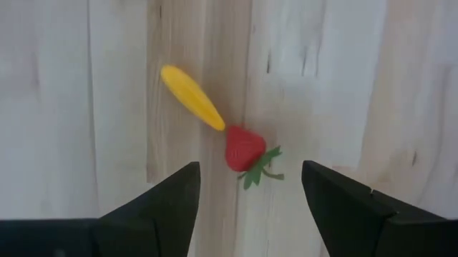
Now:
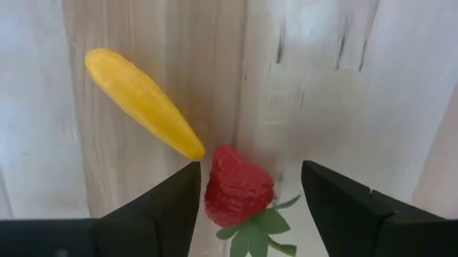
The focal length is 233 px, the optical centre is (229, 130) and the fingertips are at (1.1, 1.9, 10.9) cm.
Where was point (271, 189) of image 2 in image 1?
[265, 147]
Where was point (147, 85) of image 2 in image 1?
[195, 86]
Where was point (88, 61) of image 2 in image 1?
[162, 72]
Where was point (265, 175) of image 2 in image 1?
[261, 139]
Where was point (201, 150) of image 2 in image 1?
[223, 126]
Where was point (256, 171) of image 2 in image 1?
[256, 138]
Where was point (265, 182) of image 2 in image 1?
[261, 144]
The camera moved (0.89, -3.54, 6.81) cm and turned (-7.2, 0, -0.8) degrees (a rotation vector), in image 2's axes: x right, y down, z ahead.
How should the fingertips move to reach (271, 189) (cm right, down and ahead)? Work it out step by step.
Same point in image 1: (265, 147)
Lens distortion: small
Corrected for the turn = (265, 147) rotated by (7.2, 0, 0.8) degrees = (265, 118)
Shift in y = 118 − 189 = -71 px
Pixels from centre = 118 − 130 = -12 px
Depth = (focal length × move down − pixels from centre × move ahead) / shift = (233 × (-3.54) − (-12) × 6.81) / (-71) = (-824.82 − (-81.72)) / (-71) = -743.1 / (-71) = 10.5 cm
Right of the camera = (x − centre x) × depth / focal length = (271 − 229) × 10.5 / 233 = 1.9 cm
Down from the camera = (y − centre y) × depth / focal length = (189 − 130) × 10.5 / 233 = 2.7 cm
From the fingertips = (right, down, depth) − fingertips = (1.9, 2.7, 10.5) − (1.1, 1.9, 10.9) = (0.8, 0.8, -0.4) cm
Would closing now pinch that exact spot? yes
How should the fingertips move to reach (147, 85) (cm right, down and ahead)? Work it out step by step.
Same point in image 1: (195, 86)
Lens distortion: small
Corrected for the turn = (195, 86) rotated by (7.2, 0, 0.8) degrees = (195, 54)
Shift in x = 195 − 147 = 48 px
Pixels from centre = 195 − 229 = -34 px
Depth = (focal length × move right − pixels from centre × move ahead) / shift = (233 × 0.89 − (-34) × 6.81) / 48 = (207.37 − (-231.54)) / 48 = 438.91 / 48 = 9.1 cm
Right of the camera = (x − centre x) × depth / focal length = (147 − 229) × 9.1 / 233 = -3.2 cm
Down from the camera = (y − centre y) × depth / focal length = (85 − 130) × 9.1 / 233 = -1.8 cm
From the fingertips = (right, down, depth) − fingertips = (-3.2, -1.8, 9.1) − (1.1, 1.9, 10.9) = (-4.3, -3.7, -1.8) cm
Would closing now pinch that exact spot? no
